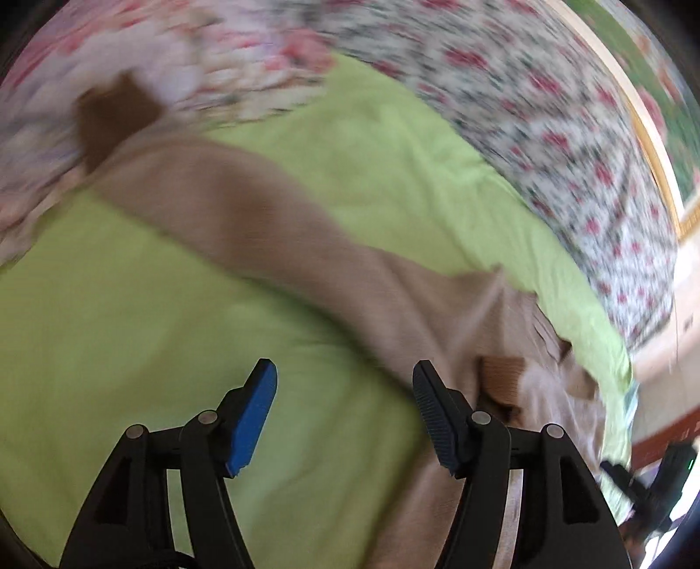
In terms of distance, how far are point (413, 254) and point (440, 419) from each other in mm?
214

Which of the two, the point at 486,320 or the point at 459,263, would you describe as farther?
the point at 459,263

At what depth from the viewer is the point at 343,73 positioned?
29.2 cm

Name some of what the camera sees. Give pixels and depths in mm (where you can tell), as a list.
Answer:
- green sheet [153, 328]: 128 mm
- brown cuff [114, 114]

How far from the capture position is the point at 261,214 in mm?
165

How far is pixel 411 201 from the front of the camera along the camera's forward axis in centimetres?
30.8

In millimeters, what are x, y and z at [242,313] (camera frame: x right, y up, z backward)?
(-64, -14, -162)

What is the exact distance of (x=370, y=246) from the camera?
246 mm

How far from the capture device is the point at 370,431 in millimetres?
161

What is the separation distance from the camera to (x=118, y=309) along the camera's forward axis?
0.394 ft

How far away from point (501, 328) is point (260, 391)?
0.796 ft

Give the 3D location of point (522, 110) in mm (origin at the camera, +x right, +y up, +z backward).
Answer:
(259, 263, -265)

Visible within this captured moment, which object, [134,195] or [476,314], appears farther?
[476,314]

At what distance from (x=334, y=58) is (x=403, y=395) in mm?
432

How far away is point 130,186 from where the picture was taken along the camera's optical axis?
154 mm

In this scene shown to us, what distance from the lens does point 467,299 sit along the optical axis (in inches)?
9.31

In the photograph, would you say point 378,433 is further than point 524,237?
No

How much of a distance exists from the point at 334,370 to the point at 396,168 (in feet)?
0.847
